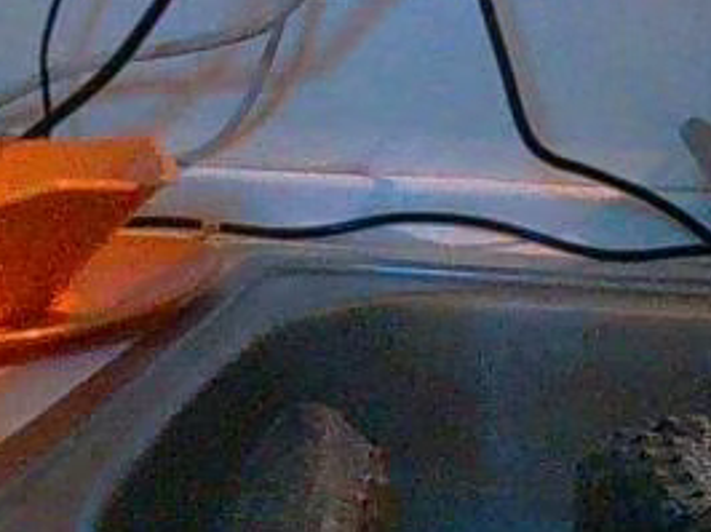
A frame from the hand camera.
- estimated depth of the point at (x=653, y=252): 51 centimeters
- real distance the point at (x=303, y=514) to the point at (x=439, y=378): 37 centimeters
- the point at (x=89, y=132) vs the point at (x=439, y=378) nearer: the point at (x=439, y=378)
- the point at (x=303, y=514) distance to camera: 8 centimeters
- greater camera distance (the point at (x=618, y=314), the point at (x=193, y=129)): the point at (x=193, y=129)
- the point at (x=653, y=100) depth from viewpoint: 51 centimeters
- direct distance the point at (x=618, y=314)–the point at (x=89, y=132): 29 centimeters
